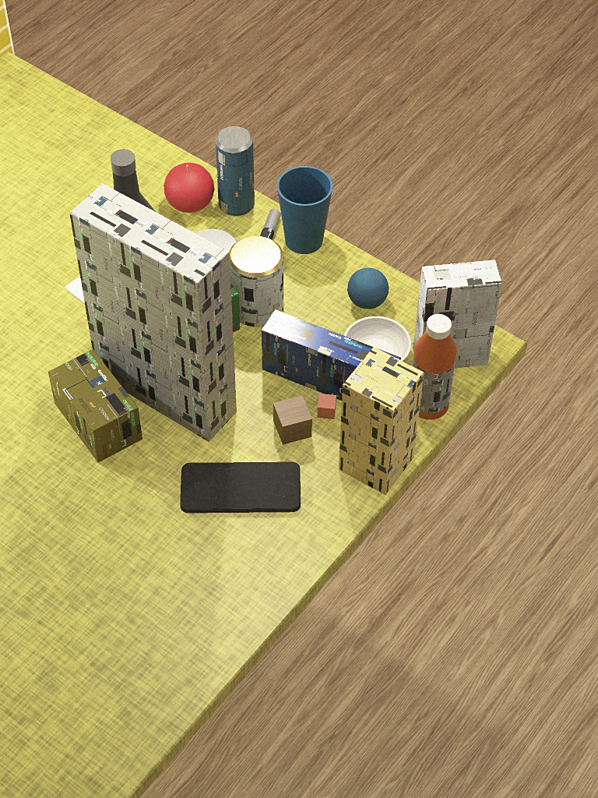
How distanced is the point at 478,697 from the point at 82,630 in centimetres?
111.9

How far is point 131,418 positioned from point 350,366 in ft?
0.935

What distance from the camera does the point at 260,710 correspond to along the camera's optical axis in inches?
103.48

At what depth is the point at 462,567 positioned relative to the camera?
280.9 cm

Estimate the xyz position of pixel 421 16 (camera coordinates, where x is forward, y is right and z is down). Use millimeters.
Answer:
(3804, 319, -994)

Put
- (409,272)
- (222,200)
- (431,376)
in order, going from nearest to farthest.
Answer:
(431,376) < (222,200) < (409,272)

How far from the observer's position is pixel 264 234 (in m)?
2.091

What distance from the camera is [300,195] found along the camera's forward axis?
2078 millimetres

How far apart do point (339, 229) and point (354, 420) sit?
163.3 cm

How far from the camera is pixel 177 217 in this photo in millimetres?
2135

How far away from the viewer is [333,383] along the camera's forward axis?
75.28 inches

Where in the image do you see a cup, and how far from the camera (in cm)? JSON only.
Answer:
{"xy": [304, 207], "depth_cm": 200.1}

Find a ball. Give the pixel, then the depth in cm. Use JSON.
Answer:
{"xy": [367, 288], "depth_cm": 198.7}

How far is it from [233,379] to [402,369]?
0.241 meters

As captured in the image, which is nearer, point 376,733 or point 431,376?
point 431,376

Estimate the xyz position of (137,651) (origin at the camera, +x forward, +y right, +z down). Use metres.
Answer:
(1.712, -0.189, 0.295)

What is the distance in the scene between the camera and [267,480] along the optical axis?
1.848 meters

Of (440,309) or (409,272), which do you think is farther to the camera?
(409,272)

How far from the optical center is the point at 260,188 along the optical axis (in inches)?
134.75
